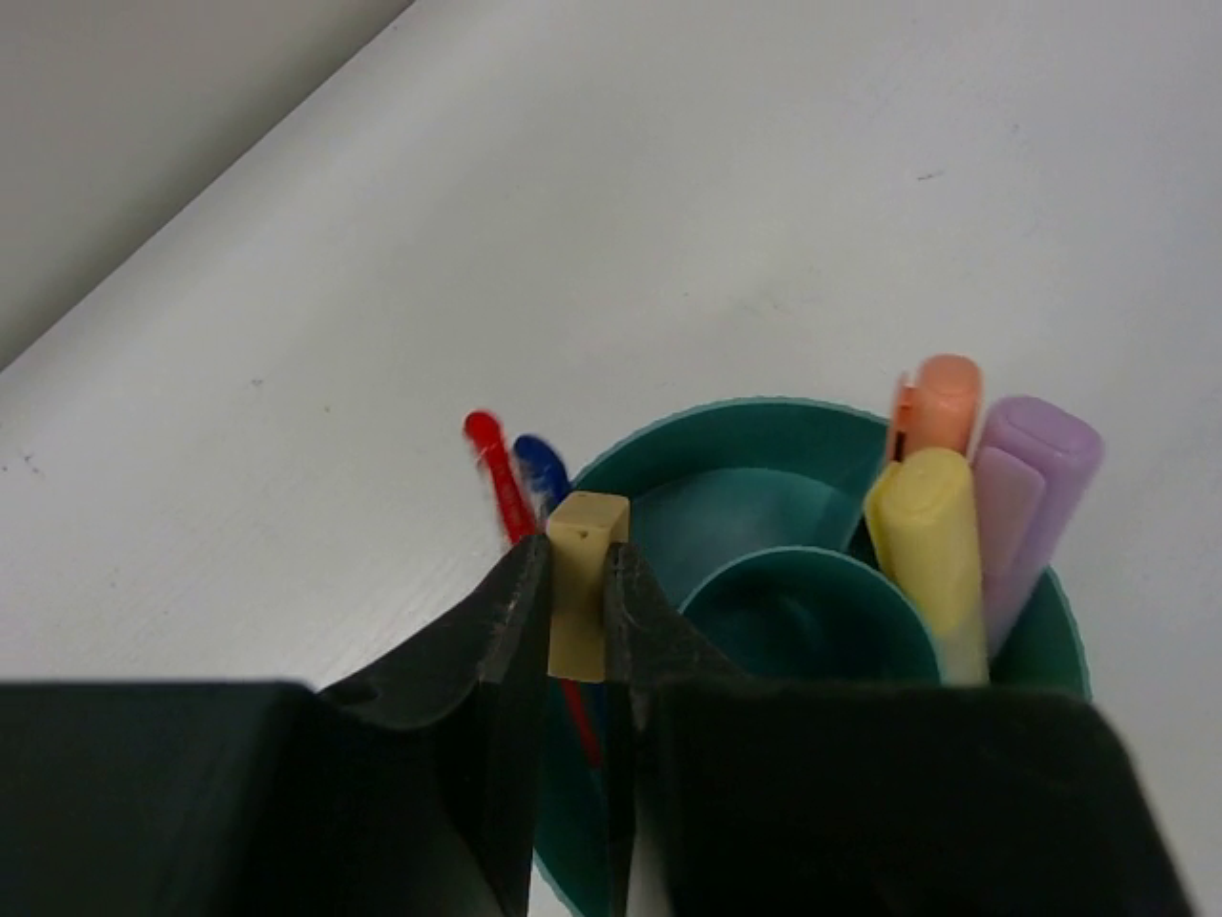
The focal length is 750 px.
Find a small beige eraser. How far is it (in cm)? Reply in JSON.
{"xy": [587, 593], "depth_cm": 14.0}
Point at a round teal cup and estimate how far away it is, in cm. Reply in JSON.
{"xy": [764, 411], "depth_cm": 20.6}
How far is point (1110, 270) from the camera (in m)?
0.298
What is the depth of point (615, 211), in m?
0.318
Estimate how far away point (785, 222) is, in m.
0.312
